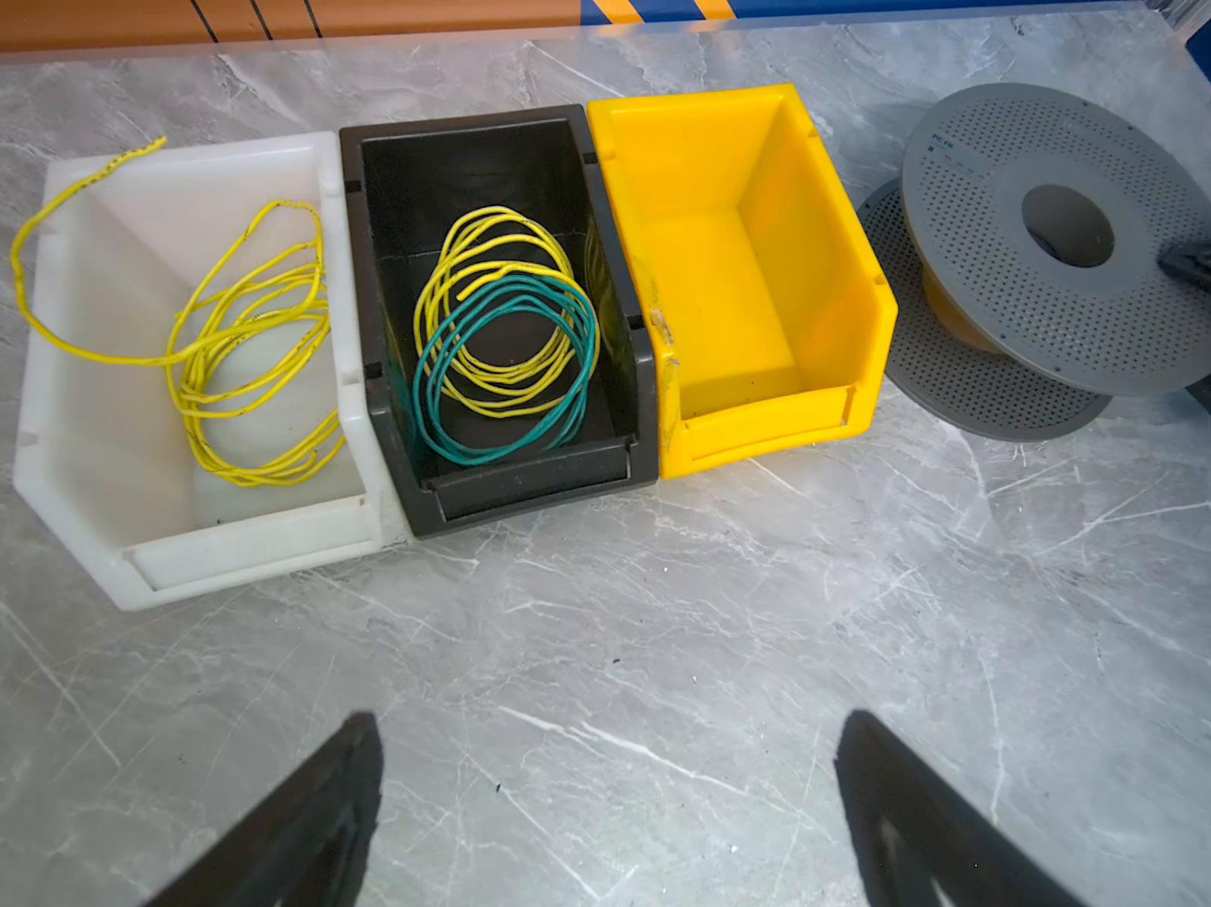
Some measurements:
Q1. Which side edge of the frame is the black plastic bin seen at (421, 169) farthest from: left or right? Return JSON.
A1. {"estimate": "right"}

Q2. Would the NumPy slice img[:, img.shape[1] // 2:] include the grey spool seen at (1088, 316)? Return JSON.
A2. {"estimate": "yes"}

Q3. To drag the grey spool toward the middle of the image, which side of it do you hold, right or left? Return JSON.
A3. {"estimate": "left"}

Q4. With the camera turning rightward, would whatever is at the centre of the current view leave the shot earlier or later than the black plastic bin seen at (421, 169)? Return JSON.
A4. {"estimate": "later"}

